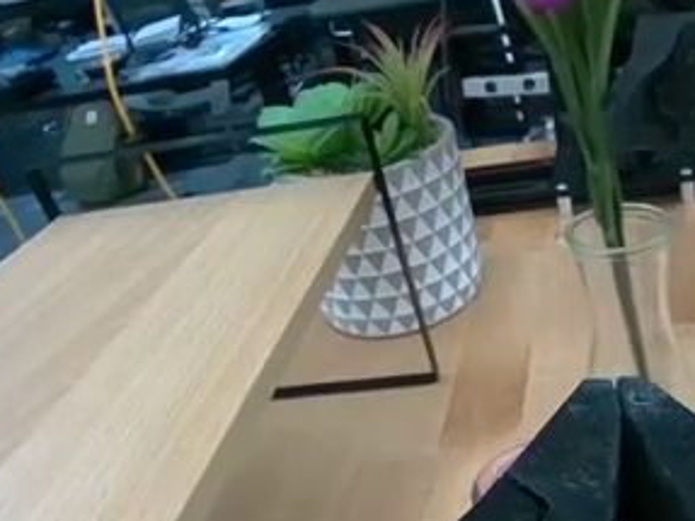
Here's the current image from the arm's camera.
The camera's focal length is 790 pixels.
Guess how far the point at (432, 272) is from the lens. Approx. 55.6 cm.
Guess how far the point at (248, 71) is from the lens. Approx. 200.8 cm.
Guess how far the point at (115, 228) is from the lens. Approx. 47.1 cm.
